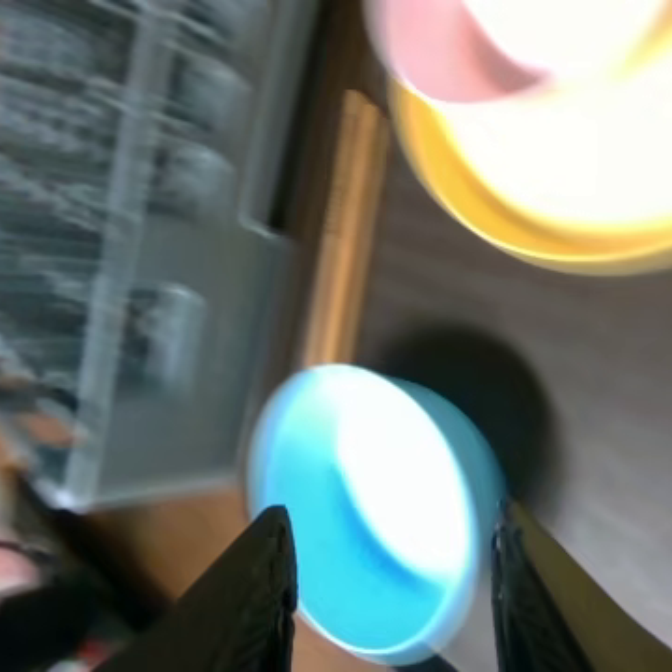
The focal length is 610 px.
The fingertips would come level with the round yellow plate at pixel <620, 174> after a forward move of 6 inches.
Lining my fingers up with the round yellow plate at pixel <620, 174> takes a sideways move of 3 inches right.
